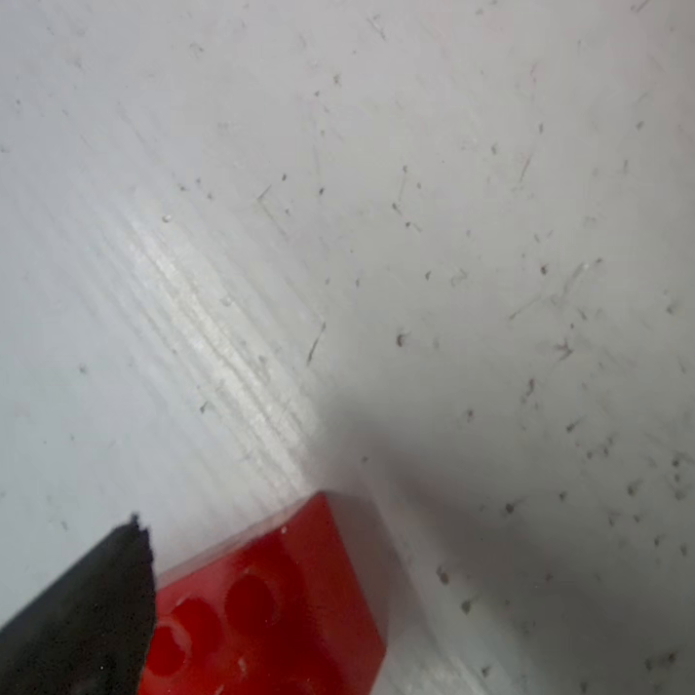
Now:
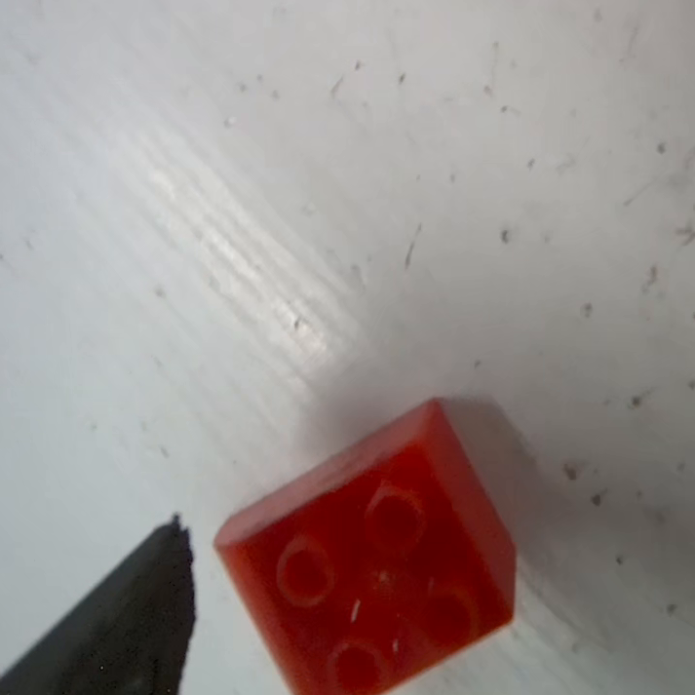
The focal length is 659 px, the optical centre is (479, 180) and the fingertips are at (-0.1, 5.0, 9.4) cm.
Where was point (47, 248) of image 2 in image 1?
out of view
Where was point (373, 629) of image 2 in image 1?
out of view
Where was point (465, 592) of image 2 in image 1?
[313, 688]
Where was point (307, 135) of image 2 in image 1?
[234, 234]
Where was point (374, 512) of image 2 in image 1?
[247, 598]
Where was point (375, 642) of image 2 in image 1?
out of view
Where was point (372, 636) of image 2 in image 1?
out of view
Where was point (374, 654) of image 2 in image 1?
out of view
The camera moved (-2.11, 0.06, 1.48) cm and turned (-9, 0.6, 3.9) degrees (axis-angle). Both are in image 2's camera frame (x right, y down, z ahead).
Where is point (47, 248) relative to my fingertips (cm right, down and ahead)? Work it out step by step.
Same point in image 1: out of view, so can't triangulate
Depth by eye ≈ 12.9 cm
Right of the camera = (x - centre x) × depth / focal length = (47 - 479) × 12.9 / 659 = -8.5 cm
Down from the camera = (y - centre y) × depth / focal length = (248 - 180) × 12.9 / 659 = 1.3 cm
From the fingertips = (right, down, depth) - fingertips = (-8.5, 1.3, 12.9) - (-0.1, 5.0, 9.4) = (-8.4, -3.7, 3.5) cm
Between the fingers? no
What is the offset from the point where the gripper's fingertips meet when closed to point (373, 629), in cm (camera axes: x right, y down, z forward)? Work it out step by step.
Same point in image 1: out of view, so can't triangulate
Depth by eye ≈ 10.4 cm
Right of the camera ≈ -1.7 cm
Down from the camera ≈ 6.7 cm
From the fingertips = (right, down, depth) - fingertips = (-1.7, 6.7, 10.4) - (-0.1, 5.0, 9.4) = (-1.6, 1.7, 1.0) cm
Between the fingers? no
